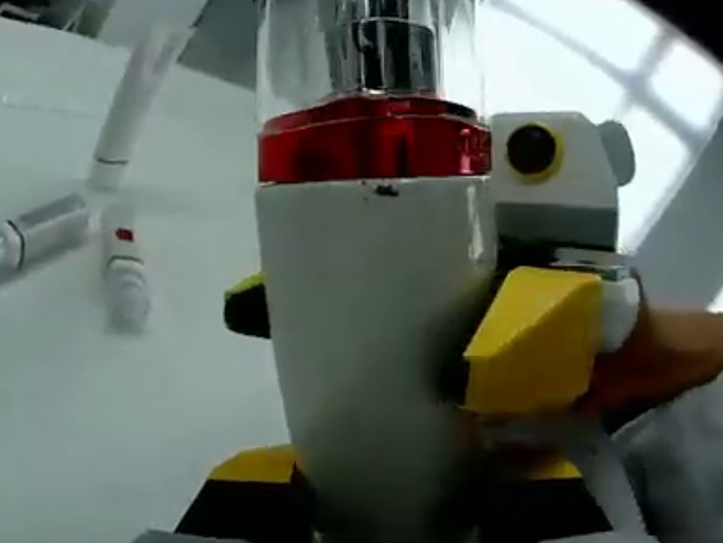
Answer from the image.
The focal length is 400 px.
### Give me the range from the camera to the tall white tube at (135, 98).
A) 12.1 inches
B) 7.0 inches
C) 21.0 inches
A

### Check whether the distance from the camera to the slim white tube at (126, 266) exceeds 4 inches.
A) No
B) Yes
B

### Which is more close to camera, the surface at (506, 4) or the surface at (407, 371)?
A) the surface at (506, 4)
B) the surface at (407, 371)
B

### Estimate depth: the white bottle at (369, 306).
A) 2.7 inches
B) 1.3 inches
A

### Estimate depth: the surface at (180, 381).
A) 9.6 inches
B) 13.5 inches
A

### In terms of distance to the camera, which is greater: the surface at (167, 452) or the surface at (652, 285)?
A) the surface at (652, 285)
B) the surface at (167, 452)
A

